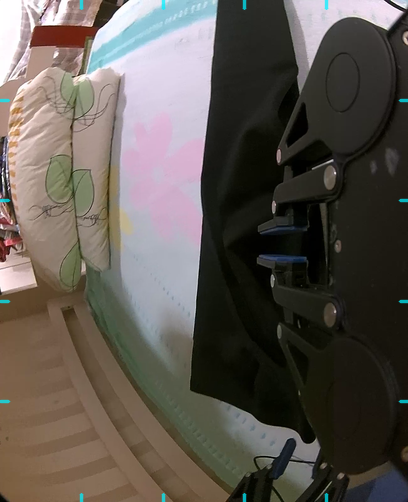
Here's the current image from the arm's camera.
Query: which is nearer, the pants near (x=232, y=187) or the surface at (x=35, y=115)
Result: pants near (x=232, y=187)
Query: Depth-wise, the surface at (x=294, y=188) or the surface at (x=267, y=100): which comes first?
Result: surface at (x=294, y=188)
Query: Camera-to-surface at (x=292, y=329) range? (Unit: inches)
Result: 3.0
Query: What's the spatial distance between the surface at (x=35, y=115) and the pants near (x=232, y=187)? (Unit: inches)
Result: 21.2
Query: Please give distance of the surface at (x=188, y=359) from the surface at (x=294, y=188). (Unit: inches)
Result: 18.8
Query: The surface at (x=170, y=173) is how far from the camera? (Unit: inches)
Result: 15.0
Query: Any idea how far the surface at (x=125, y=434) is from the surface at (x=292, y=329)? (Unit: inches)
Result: 34.0
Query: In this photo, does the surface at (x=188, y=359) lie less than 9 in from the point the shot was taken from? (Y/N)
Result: N
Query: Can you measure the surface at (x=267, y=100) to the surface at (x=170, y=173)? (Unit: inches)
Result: 8.4
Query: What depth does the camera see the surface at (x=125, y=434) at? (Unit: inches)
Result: 22.5
